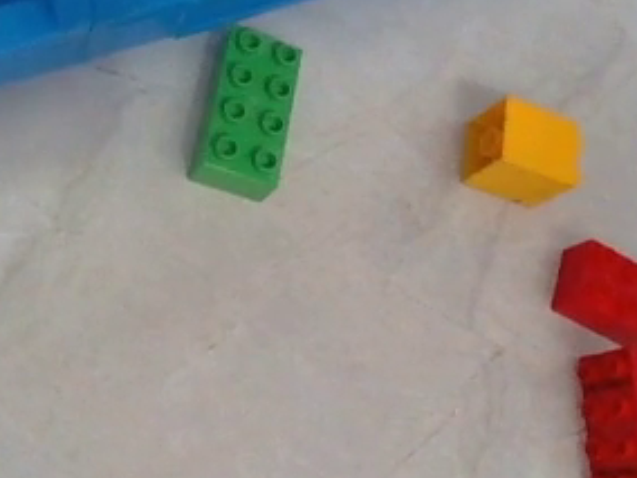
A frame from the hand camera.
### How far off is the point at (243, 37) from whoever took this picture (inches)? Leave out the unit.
13.7

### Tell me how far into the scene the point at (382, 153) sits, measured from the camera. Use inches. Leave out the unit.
15.2

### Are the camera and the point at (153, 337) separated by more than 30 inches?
No.

